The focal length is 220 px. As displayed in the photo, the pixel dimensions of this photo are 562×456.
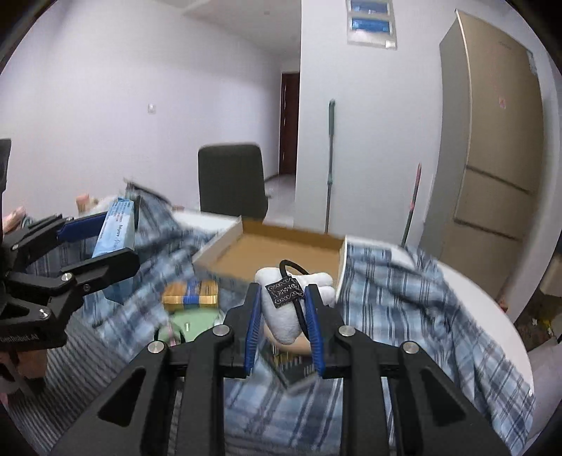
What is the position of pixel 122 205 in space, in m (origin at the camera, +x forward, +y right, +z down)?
(0.145, -0.132, -0.025)

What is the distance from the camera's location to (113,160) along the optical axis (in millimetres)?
1269

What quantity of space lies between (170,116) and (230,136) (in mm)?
1076

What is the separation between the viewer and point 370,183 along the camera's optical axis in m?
1.311

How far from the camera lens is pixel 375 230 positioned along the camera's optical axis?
1423 mm

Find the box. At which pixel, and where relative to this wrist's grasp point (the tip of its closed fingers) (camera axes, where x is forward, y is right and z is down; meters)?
[281, 252], offset (0.318, 0.001, 0.001)

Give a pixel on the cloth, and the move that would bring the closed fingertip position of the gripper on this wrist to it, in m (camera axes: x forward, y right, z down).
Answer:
(404,315), offset (0.158, 0.198, 0.094)

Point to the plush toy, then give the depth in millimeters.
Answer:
(289, 307), 113 millimeters

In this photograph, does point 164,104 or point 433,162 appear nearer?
point 433,162

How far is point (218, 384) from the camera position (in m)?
0.056

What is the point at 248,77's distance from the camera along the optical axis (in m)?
2.573

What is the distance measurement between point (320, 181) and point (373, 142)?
1.499ft

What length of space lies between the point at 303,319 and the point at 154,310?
11.30 inches

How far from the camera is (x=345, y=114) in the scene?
1.184m

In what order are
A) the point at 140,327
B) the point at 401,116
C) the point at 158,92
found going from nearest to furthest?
the point at 140,327
the point at 401,116
the point at 158,92

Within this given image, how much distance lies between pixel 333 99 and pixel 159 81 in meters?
1.565

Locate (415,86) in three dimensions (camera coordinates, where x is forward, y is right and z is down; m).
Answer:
(0.900, 0.840, -0.915)

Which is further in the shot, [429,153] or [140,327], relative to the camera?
[429,153]

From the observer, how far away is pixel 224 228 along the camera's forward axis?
0.557m

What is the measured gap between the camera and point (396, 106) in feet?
3.353
